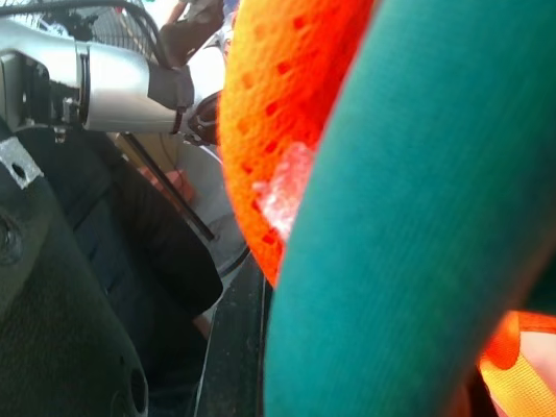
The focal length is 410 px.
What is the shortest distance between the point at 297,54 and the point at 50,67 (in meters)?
0.284

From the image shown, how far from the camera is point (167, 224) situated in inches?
34.84

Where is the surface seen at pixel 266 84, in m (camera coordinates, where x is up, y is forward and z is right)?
(0.018, 0.061, -0.002)

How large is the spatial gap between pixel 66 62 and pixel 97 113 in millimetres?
41

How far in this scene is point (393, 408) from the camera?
0.052 metres

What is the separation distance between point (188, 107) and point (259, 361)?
0.305 metres

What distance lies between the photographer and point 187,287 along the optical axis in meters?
0.889

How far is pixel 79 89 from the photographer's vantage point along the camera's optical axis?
0.295 m

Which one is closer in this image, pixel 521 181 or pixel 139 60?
pixel 521 181

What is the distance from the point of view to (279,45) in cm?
6.0

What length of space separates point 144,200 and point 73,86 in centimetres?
58.7

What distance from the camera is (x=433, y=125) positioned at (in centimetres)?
4.6

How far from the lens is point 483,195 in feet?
0.150

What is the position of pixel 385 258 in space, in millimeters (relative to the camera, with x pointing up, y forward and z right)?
(-6, 50, 13)

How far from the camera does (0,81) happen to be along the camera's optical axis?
0.824ft

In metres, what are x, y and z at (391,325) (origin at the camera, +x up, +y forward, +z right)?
(-0.014, 0.050, 0.014)

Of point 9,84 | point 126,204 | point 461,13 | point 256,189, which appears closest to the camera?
point 461,13

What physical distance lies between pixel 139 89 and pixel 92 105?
37 millimetres

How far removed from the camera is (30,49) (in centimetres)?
27.4

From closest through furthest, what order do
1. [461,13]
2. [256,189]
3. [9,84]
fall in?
[461,13], [256,189], [9,84]

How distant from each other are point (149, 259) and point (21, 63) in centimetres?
62.8

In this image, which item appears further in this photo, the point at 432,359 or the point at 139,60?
the point at 139,60

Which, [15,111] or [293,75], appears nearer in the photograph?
[293,75]
